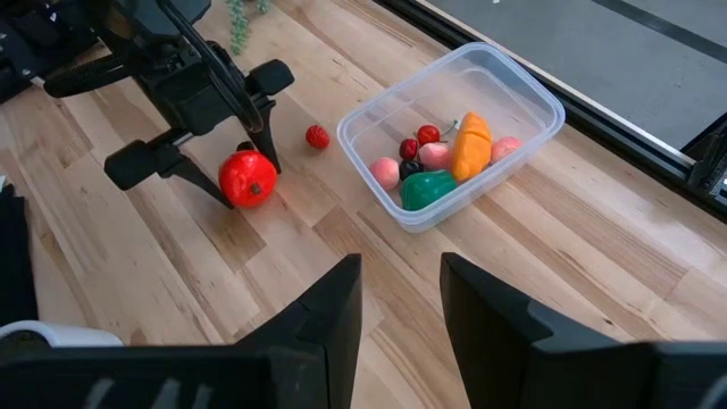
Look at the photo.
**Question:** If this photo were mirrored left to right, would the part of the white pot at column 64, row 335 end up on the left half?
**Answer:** No

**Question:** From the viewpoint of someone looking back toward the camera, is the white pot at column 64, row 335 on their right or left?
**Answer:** Right

